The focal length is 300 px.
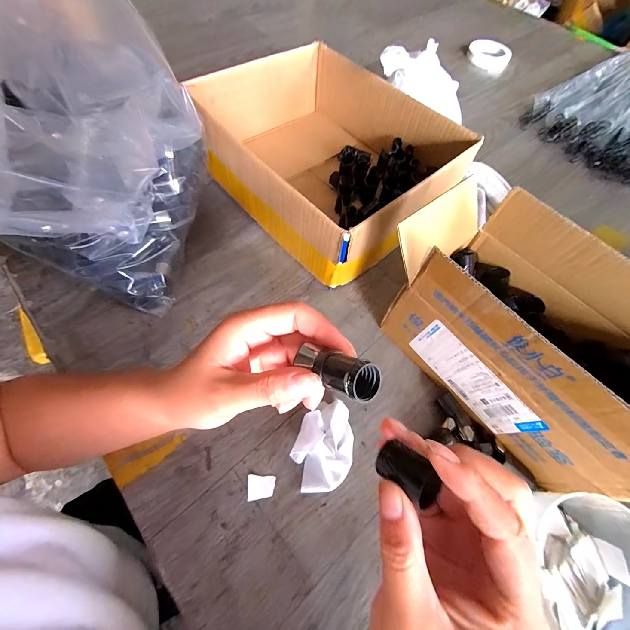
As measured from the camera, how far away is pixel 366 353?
1.215 ft

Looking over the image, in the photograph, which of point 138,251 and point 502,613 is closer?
point 502,613

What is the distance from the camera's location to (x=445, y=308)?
0.890 feet

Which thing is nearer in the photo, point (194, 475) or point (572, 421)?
point (572, 421)

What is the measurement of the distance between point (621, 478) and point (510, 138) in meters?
0.622

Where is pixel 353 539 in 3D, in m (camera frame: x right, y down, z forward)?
(0.037, 0.215, 0.283)

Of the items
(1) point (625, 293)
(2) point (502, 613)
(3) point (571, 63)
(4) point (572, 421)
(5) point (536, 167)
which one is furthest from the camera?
(3) point (571, 63)

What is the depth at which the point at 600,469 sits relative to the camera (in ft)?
0.771

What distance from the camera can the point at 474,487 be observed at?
0.133m

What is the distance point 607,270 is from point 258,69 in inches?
20.80

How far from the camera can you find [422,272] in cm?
26.5

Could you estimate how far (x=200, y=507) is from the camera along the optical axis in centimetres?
28.6

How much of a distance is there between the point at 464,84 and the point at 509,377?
2.355ft

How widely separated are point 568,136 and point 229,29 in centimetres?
76.1

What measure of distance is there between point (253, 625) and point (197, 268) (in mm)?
375

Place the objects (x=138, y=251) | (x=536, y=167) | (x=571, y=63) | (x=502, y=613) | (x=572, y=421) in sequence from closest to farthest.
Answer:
(x=502, y=613) → (x=572, y=421) → (x=138, y=251) → (x=536, y=167) → (x=571, y=63)

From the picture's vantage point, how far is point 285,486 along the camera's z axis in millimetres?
298

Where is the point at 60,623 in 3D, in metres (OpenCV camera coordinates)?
(-0.168, 0.204, 0.195)

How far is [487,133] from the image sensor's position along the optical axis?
591mm

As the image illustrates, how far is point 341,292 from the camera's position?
16.01 inches

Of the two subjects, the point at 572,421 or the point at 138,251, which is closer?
the point at 572,421

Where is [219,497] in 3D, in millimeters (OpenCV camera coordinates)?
(-94, 179, 290)

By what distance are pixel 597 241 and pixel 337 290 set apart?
264 mm
